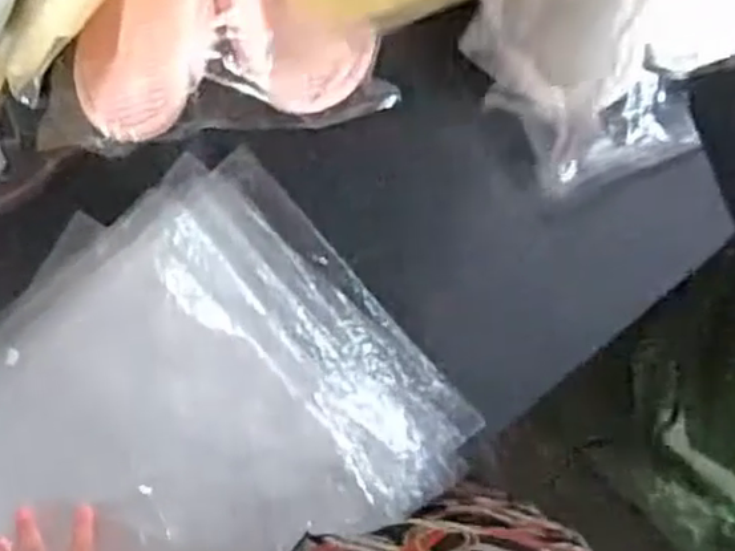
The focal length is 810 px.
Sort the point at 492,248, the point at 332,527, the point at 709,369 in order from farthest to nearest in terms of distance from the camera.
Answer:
the point at 709,369 → the point at 492,248 → the point at 332,527

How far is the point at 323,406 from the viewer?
2.088 feet

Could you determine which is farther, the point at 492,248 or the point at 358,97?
the point at 492,248

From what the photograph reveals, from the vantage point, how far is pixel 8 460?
24.36 inches

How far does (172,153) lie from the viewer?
26.63 inches

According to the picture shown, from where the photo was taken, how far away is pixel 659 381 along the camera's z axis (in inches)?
41.74

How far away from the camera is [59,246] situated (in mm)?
667

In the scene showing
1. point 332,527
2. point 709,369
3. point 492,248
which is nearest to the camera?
point 332,527

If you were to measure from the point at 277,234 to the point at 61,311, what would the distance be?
188 mm

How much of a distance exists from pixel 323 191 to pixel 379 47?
4.51 inches

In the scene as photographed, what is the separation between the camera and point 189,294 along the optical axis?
64.3 centimetres

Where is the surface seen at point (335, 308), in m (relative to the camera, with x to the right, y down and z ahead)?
(-0.027, 0.029, 0.658)

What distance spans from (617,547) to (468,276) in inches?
20.86

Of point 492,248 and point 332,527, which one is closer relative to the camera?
point 332,527

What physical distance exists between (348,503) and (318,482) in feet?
0.093

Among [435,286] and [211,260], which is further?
[435,286]

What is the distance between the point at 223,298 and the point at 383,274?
147 mm

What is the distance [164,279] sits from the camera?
0.645 metres

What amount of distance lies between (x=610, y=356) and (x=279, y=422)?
22.83 inches

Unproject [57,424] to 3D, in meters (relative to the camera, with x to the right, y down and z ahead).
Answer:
(-0.255, 0.122, 0.631)

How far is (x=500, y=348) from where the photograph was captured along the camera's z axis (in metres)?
0.732

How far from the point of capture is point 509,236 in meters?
0.712

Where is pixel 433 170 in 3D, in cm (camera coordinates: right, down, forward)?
(4.7, -7.8, 70.2)
